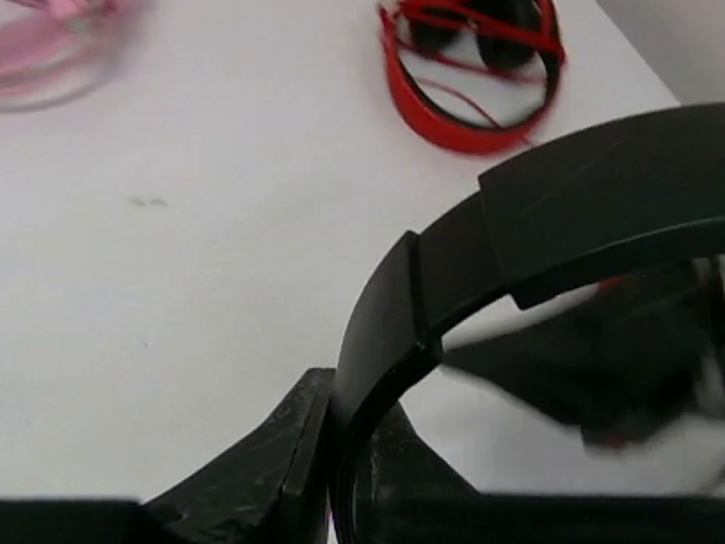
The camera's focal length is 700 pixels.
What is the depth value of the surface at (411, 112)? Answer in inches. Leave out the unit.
24.3
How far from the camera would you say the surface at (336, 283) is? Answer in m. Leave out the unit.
0.537
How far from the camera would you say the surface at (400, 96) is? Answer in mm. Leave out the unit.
621
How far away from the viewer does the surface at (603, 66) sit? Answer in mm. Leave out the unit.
742
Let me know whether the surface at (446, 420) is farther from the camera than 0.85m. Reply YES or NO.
NO
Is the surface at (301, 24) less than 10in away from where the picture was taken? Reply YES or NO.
NO
